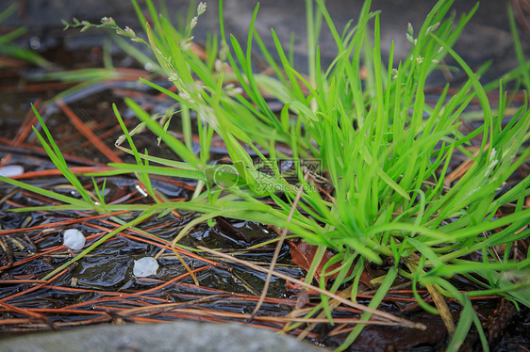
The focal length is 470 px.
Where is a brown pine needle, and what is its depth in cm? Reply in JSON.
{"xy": [325, 293], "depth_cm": 19.6}
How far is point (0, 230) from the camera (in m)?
0.249
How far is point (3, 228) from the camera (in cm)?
25.0
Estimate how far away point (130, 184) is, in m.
0.279
